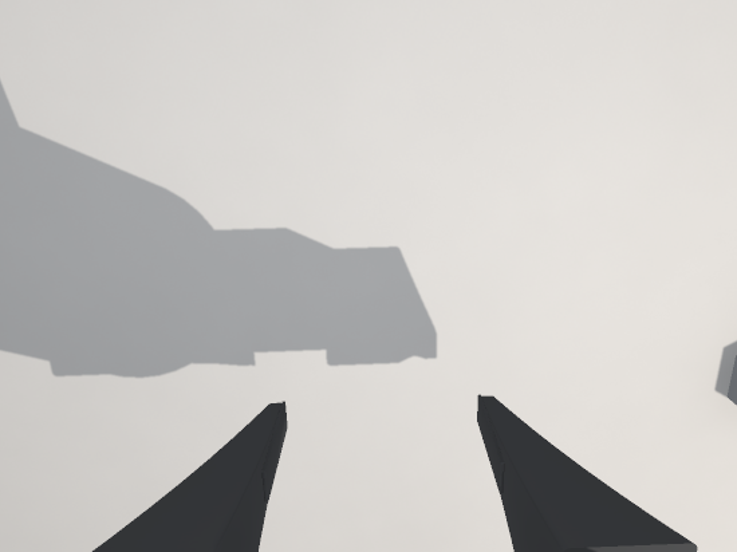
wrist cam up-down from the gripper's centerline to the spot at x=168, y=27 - 118 mm up
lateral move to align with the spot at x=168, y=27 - 65 mm left
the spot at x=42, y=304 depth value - 177 mm
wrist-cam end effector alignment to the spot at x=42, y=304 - 120 mm left, 26 mm up
